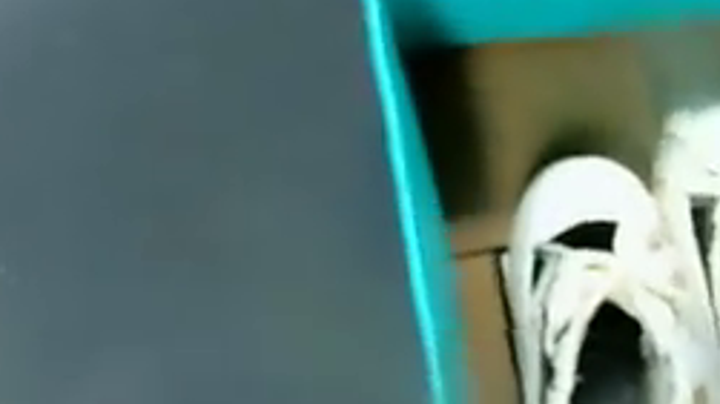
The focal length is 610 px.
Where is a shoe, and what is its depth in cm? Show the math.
Location: (595, 270)
Endpoints: (522, 387), (688, 380)
Size in pixels = sqrt((688 - 522)^2 + (387 - 380)^2) = 166 px
Real size: about 8.4 cm
Depth = focal length * real size / size in pixels = 610 * 8.4 / 166 = 30.9 cm
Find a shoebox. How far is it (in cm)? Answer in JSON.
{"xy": [549, 24], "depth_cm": 36.2}
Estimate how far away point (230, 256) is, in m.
0.377
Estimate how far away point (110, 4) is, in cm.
39.0
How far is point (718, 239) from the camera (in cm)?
31.8
